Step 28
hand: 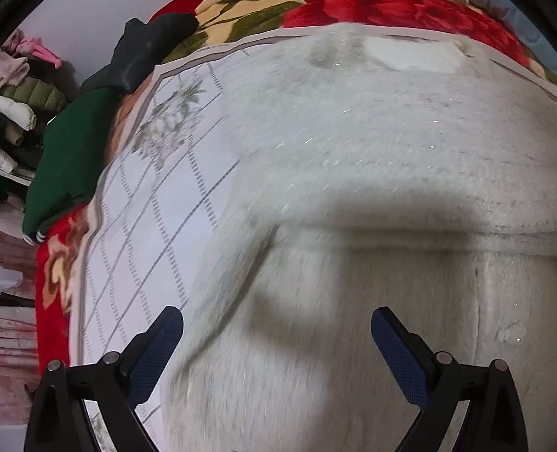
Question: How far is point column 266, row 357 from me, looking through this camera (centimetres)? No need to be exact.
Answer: Roughly 15 cm

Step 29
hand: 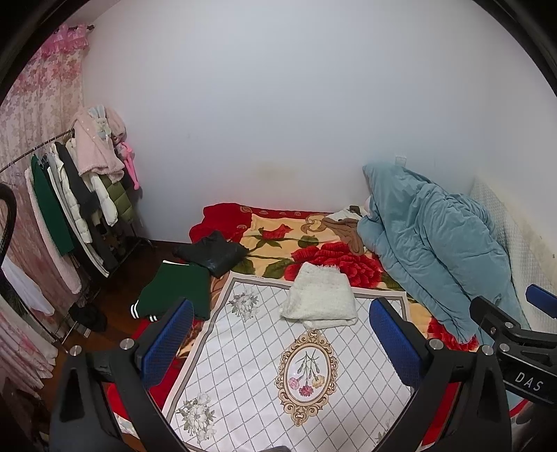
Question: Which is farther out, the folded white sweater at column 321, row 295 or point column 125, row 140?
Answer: Point column 125, row 140

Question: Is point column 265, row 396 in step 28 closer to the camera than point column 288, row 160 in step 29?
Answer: Yes

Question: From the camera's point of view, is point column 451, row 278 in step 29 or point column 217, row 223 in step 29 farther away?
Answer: Point column 217, row 223 in step 29

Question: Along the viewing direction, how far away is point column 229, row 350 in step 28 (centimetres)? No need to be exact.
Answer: Roughly 16 cm

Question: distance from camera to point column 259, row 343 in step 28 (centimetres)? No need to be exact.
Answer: Roughly 15 cm

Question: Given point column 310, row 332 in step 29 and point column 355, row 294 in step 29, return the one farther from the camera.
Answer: Point column 355, row 294 in step 29

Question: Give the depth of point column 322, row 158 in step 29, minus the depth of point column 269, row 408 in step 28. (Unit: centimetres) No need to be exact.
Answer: 111 cm

